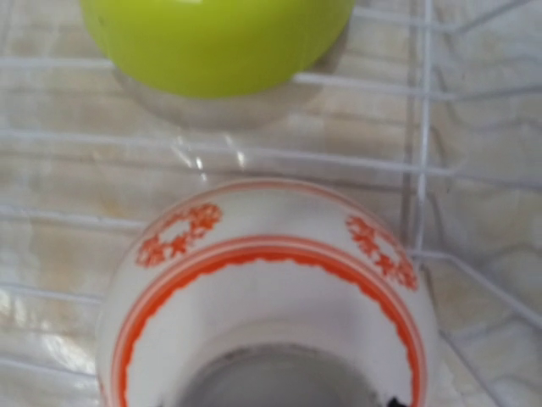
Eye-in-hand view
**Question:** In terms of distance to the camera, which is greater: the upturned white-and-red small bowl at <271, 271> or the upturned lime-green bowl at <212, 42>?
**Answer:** The upturned lime-green bowl.

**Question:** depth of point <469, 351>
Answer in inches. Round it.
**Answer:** 7 inches.

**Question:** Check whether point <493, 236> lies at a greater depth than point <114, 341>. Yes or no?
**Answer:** Yes.

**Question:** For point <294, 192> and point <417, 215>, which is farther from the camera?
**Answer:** Point <417, 215>.

